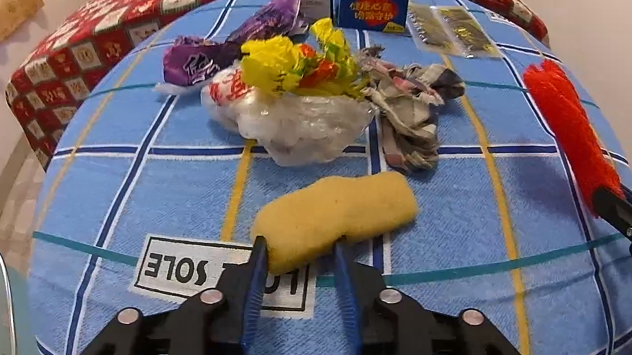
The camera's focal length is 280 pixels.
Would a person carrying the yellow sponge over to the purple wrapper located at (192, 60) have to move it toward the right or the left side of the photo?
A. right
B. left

B.

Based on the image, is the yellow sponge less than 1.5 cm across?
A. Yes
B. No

B.

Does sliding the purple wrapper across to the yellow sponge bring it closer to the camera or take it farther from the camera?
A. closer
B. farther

A.

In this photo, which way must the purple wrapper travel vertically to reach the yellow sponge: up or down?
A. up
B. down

B.

